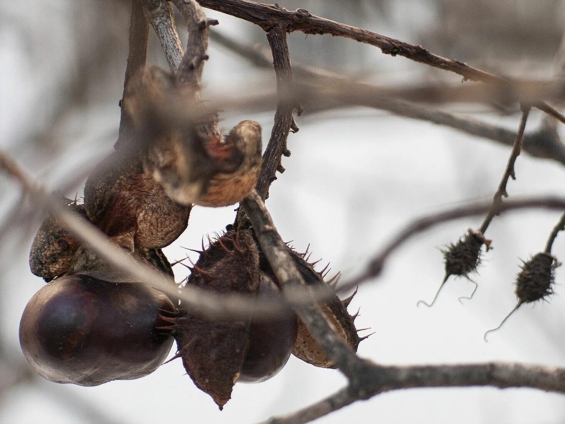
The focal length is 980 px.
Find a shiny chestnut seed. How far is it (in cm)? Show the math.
Pixel: (94, 330)
Edges: (20, 332), (171, 336)
Size in pixels = √((171 - 20)² + (336 - 332)²) = 151 px
Actual size ≈ 3.6 cm
Distance = focal length × actual size / size in pixels = 980 × 3.6 / 151 = 23.4 cm
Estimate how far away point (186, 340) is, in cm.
22.7
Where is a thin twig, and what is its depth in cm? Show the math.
Pixel: (296, 282)
Edges: (245, 199), (350, 375)
Size in pixels = √((350 - 245)² + (375 - 199)²) = 205 px
Actual size ≈ 4.0 cm
Distance = focal length × actual size / size in pixels = 980 × 4.0 / 205 = 19.1 cm
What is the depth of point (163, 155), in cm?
19.9
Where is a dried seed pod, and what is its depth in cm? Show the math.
Pixel: (218, 338)
Edges: (206, 392), (233, 231)
Size in pixels = √((233 - 206)² + (392 - 231)²) = 163 px
Actual size ≈ 3.7 cm
Distance = focal length × actual size / size in pixels = 980 × 3.7 / 163 = 22.2 cm
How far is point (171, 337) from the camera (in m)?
0.24
